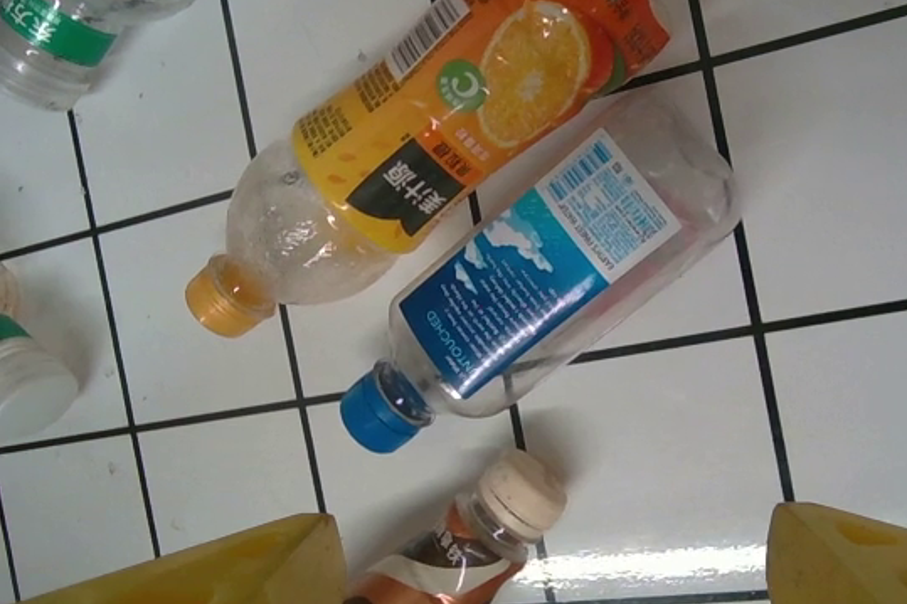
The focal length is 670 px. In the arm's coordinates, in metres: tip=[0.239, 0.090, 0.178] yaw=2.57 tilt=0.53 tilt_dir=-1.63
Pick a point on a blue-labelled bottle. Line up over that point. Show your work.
Blue-labelled bottle: at (537, 266)
Where the gripper would land: (668, 382)
Gap right in the picture ≈ -0.033 m
Gap up in the picture ≈ 0.044 m
Picture right, in the arm's axes = (cos(yaw), sin(yaw)) = (cos(2.57), sin(2.57)) = (-0.841, 0.541)
Picture up, in the arm's axes = (-sin(yaw), cos(yaw)) = (-0.541, -0.841)
Move = gap right × picture right + gap up × picture up = -0.033 × (-0.841, 0.541) + 0.044 × (-0.541, -0.841) = (0.004, -0.055) m
New position = tip + move = (0.239, 0.090) + (0.004, -0.055) = (0.243, 0.035) m
Distance to move = √(0.004² + (-0.055)²) = 0.055 m
Lined up already (within 0.02 m)? 0.055 ≥ 0.02, so no
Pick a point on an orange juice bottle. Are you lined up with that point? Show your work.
Orange juice bottle: at (445, 123)
Where the gripper would land: (668, 382)
Gap right in the picture ≈ -0.063 m
Gap up in the picture ≈ 0.091 m
Picture right, in the arm's axes = (cos(yaw), sin(yaw)) = (cos(2.57), sin(2.57)) = (-0.841, 0.541)
Picture up, in the arm's axes = (-sin(yaw), cos(yaw)) = (-0.541, -0.841)
Move = gap right × picture right + gap up × picture up = -0.063 × (-0.841, 0.541) + 0.091 × (-0.541, -0.841) = (0.004, -0.111) m
New position = tip + move = (0.239, 0.090) + (0.004, -0.111) = (0.243, -0.021) m
Distance to move = √(0.004² + (-0.111)²) = 0.111 m
Lined up (within 0.02 m)? 0.111 ≥ 0.02, so no
